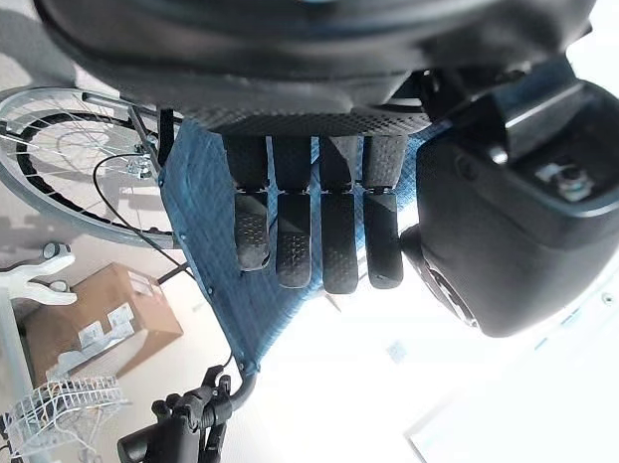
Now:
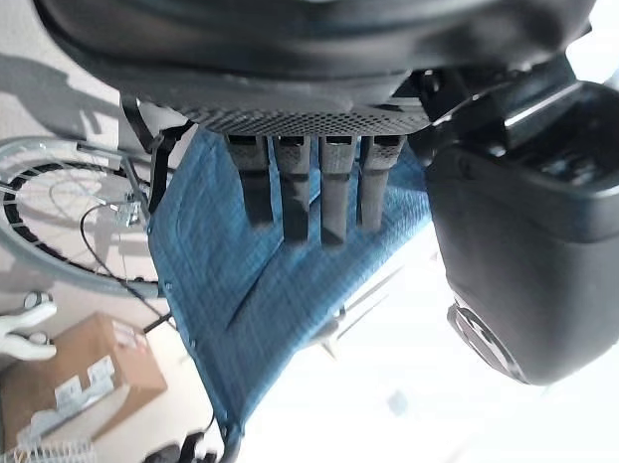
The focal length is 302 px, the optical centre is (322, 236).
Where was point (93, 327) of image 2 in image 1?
[110, 276]
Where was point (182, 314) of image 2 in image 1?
[198, 263]
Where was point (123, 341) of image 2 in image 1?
[140, 290]
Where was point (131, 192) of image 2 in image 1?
[140, 144]
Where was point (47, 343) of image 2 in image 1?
[67, 290]
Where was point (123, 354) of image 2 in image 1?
[141, 301]
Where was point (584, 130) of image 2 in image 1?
on the gripper
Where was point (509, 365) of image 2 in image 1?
on the gripper
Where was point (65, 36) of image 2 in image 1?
on the gripper
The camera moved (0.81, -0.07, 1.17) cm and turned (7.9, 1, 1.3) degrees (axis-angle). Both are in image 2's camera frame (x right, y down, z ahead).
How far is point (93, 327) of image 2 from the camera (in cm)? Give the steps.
Match in image 1: (110, 276)
Lens distortion: small
With the camera's turn undone = (110, 276) rotated by (-7.9, -1, -1.3) degrees = (97, 325)
Shift in x = 97 − 93 = 4 px, too small to triangulate
Estimated depth ≈ 115.4 cm
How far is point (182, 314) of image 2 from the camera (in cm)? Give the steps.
Match in image 1: (198, 263)
Lens distortion: small
With the camera's turn undone = (198, 263) rotated by (-7.9, -1, -1.3) degrees = (190, 309)
Shift in x = 190 − 182 = 8 px, too small to triangulate
Estimated depth ≈ 49.3 cm
